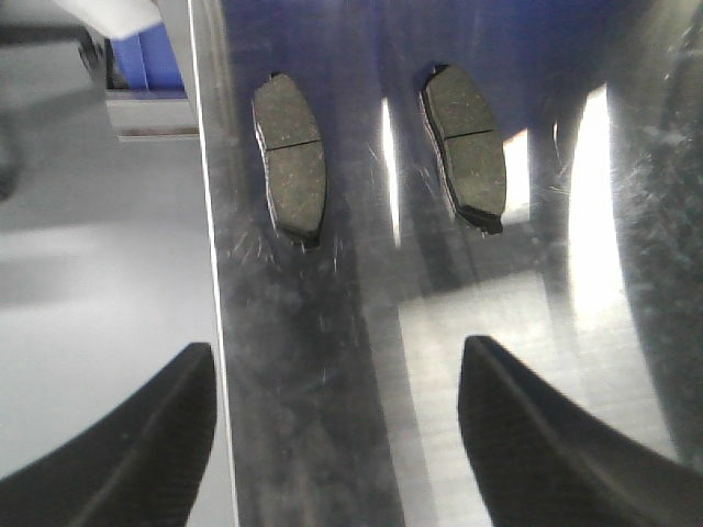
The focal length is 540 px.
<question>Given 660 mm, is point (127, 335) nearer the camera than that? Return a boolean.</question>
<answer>False</answer>
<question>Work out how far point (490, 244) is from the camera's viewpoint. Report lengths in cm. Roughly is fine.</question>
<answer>31 cm</answer>
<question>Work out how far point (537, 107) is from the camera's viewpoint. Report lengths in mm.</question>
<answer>345 mm</answer>
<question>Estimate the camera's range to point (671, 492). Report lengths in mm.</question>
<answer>65 mm</answer>
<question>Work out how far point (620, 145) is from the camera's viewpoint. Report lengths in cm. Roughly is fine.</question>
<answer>34 cm</answer>
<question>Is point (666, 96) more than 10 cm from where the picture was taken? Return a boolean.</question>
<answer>True</answer>
